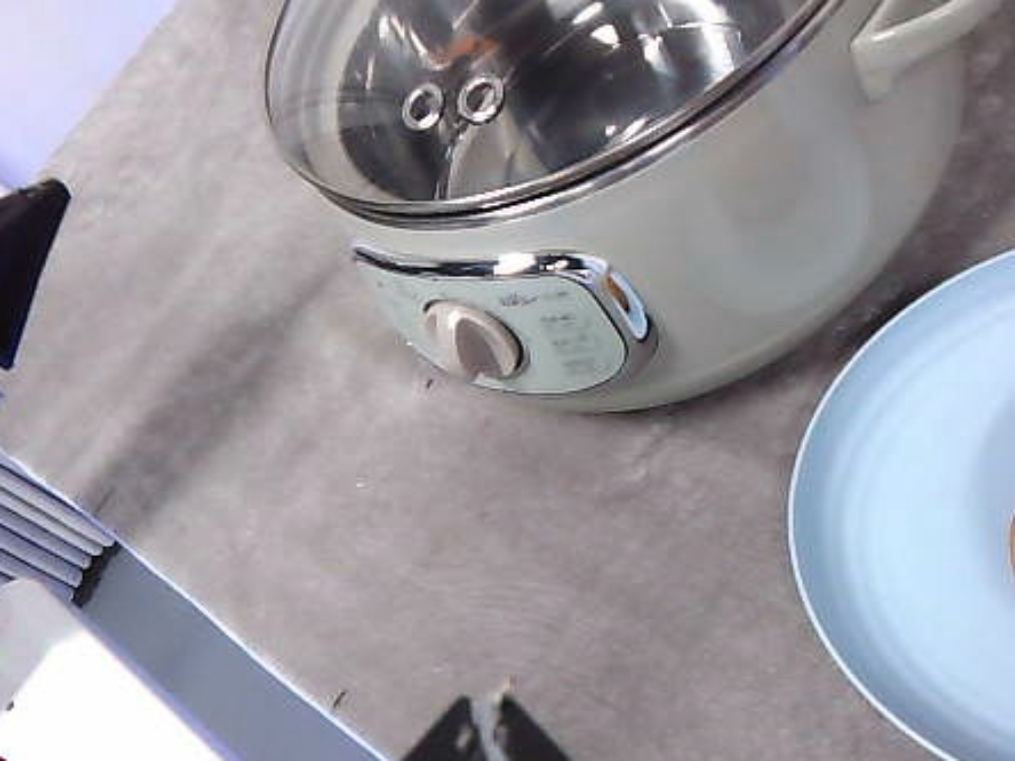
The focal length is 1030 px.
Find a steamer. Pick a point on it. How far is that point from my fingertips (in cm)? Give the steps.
Where the fingertips would meet: pixel (483, 723), depth ≈ 13.4 cm
Steamer: pixel (650, 231), depth ≈ 32.7 cm
Ahead = object depth − fingertip depth = 32.7 − 13.4 = 19.3 cm
Right of the fingertips ≈ 5.3 cm
Down from the fingertips ≈ -11.9 cm
Distance = √(ahead² + right² + down²) = √(19.3² + 5.3² + (-11.9)²) = 23.3 cm
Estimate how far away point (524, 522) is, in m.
0.44
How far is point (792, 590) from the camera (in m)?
0.37
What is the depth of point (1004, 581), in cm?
33.2
